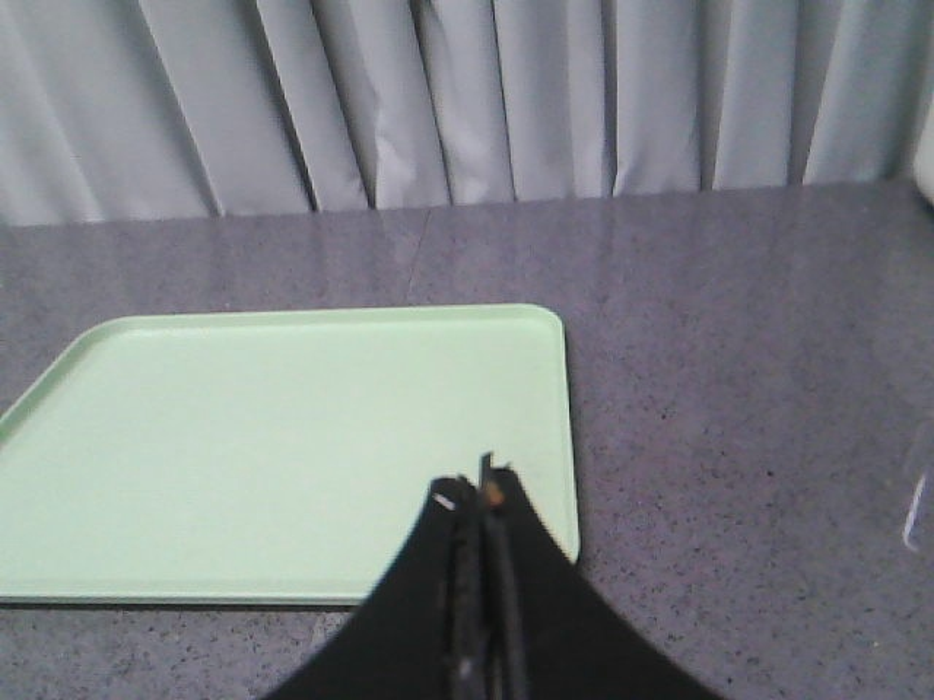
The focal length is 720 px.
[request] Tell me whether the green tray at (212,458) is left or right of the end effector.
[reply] left
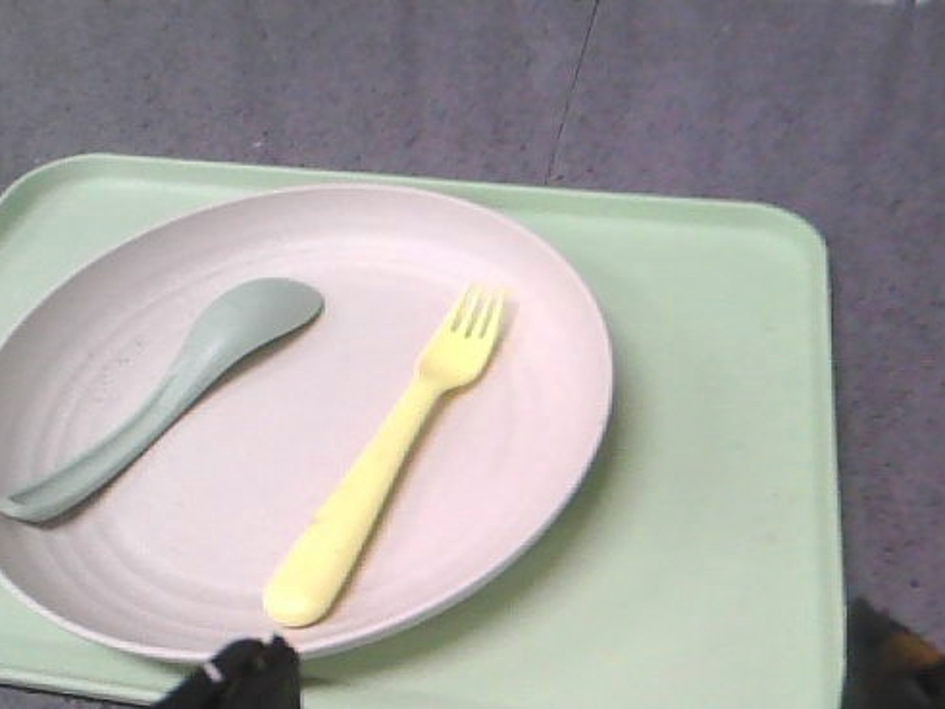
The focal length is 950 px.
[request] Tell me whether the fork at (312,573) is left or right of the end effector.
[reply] left
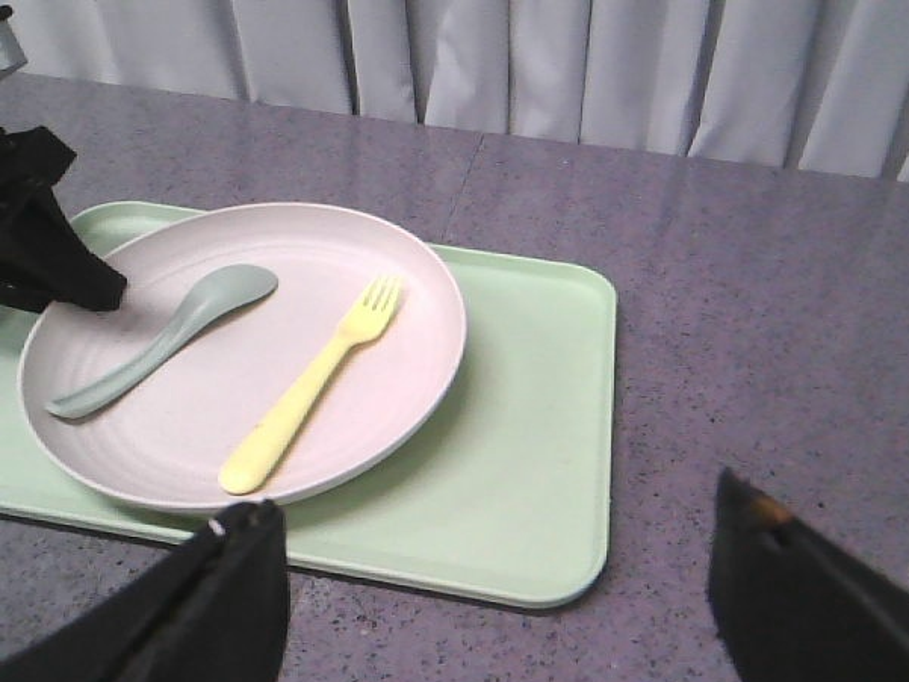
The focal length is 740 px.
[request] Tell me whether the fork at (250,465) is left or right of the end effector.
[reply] left
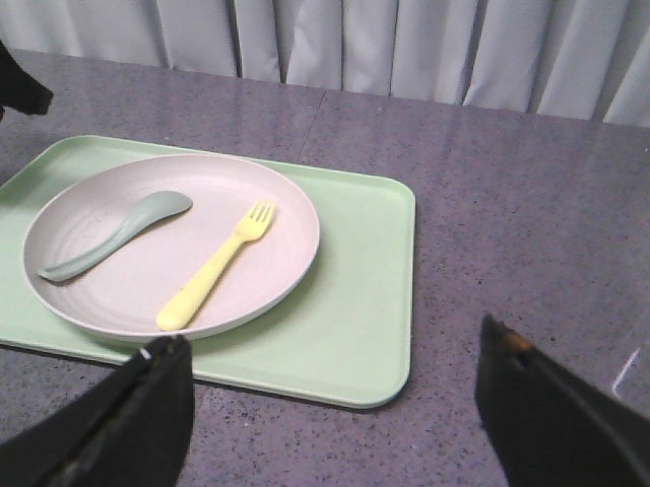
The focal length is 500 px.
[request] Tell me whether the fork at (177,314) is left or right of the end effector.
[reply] left
